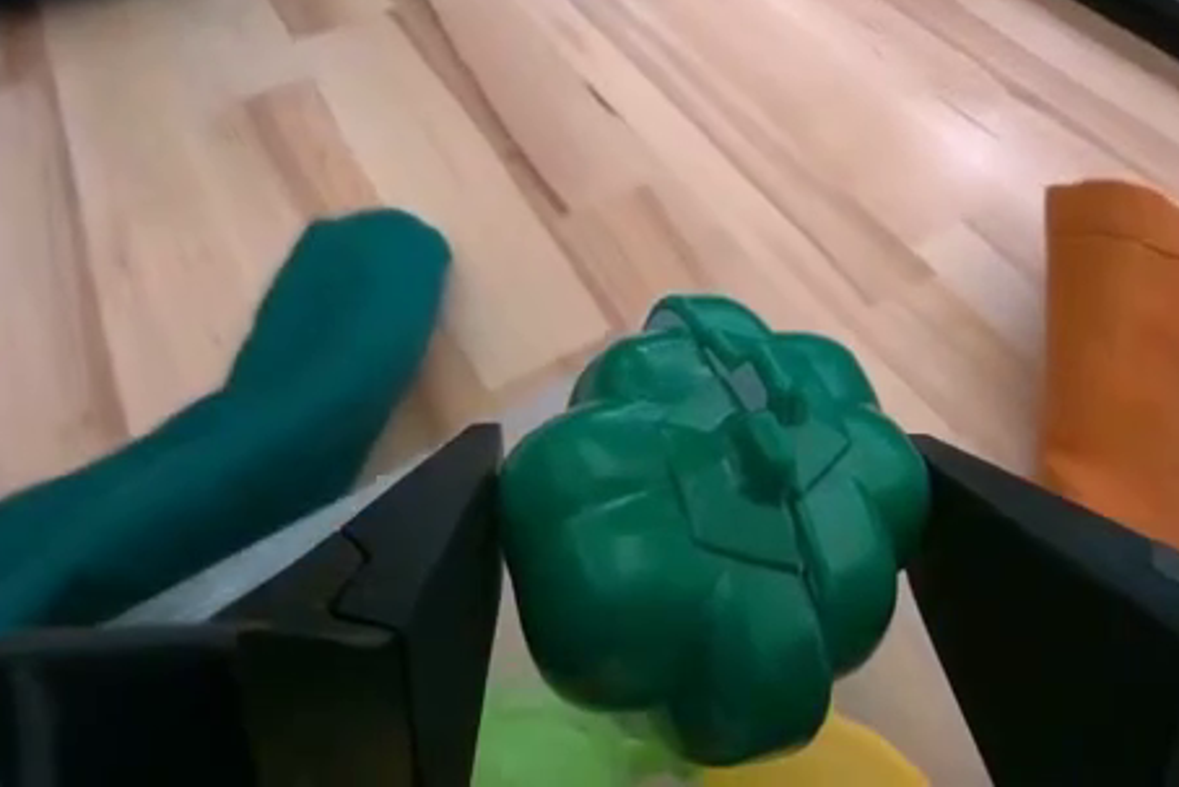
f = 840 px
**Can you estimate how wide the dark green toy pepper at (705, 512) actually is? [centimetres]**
I'd estimate 4.2cm.

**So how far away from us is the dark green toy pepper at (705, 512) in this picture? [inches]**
It's 3.2in away.

